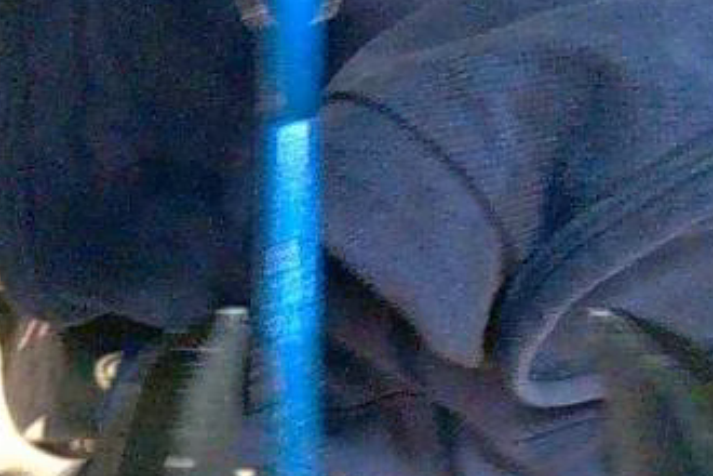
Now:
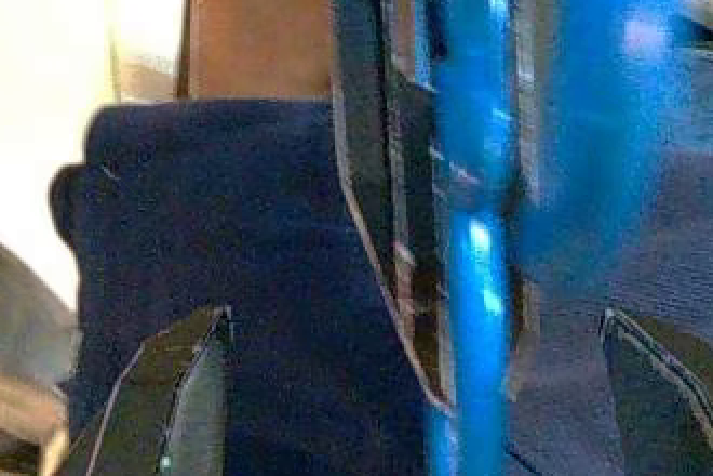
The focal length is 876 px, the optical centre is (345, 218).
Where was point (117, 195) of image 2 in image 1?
out of view
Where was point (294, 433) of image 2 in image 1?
[200, 147]
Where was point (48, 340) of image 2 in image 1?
out of view
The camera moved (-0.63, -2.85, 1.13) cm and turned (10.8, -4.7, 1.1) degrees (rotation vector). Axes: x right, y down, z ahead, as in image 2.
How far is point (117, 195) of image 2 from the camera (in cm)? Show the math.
Match in image 1: out of view, so can't triangulate
Depth by eye ≈ 27.7 cm
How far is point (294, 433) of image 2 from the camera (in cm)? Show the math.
Match in image 1: (200, 147)
Lens distortion: small
Corrected for the turn = (200, 147) rotated by (-10.8, 4.7, -1.1) degrees = (273, 315)
Parallax in y = 315 − 433 = -118 px
Pixels from centre = 315 − 218 = 97 px
Depth = (focal length × move down − pixels from centre × move ahead) / parallax = (876 × (-2.85) − 97 × 1.13) / (-118) = (-2496.6 − 109.61) / (-118) = -2606.21 / (-118) = 22.1 cm
